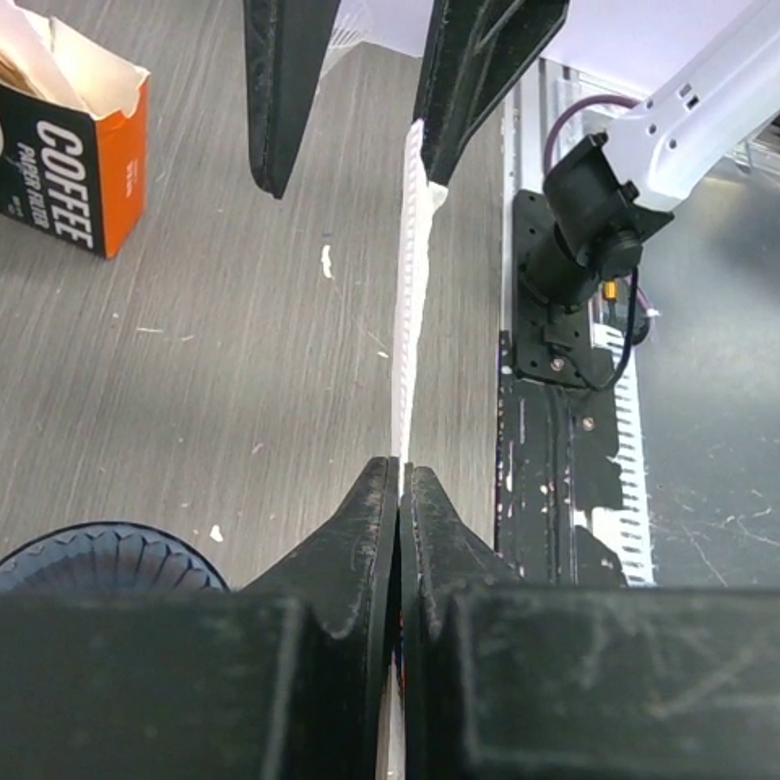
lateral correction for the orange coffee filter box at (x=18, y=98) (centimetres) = left by 22
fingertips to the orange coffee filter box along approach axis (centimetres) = 30
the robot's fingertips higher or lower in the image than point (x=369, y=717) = higher
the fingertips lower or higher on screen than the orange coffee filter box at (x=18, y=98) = lower
